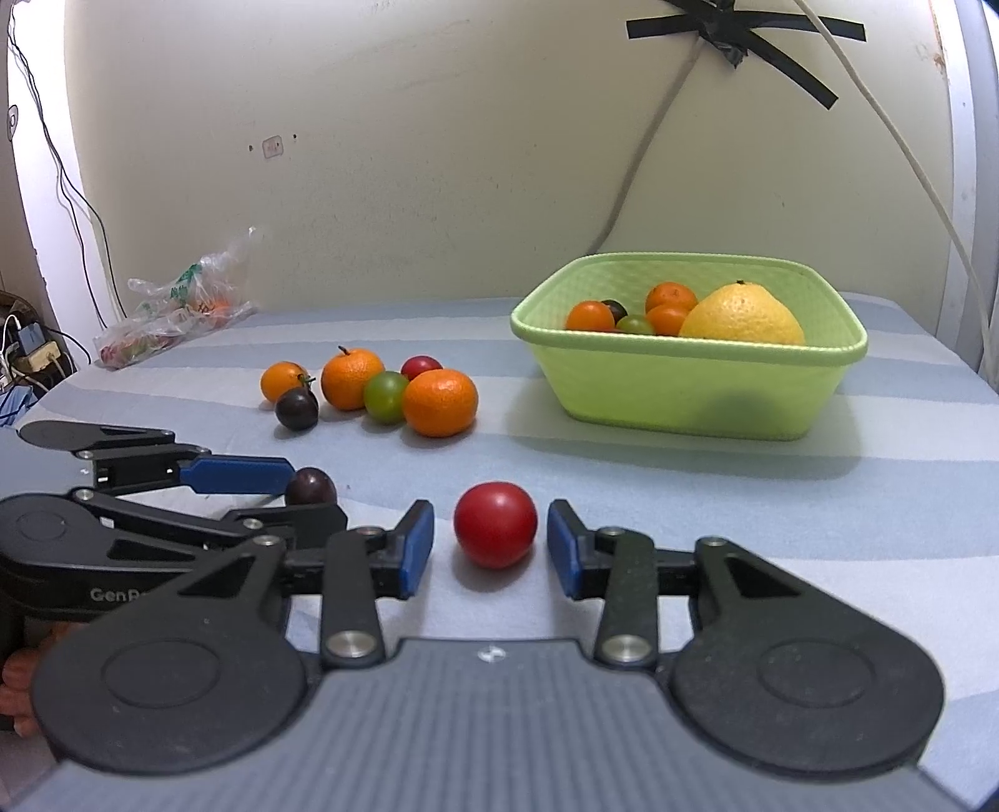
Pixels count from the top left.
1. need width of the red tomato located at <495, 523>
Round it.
That'd be about 3 cm.
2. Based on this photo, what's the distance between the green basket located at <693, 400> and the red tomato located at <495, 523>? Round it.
They're about 11 cm apart.
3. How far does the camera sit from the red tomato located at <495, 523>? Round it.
Estimated at 14 cm.
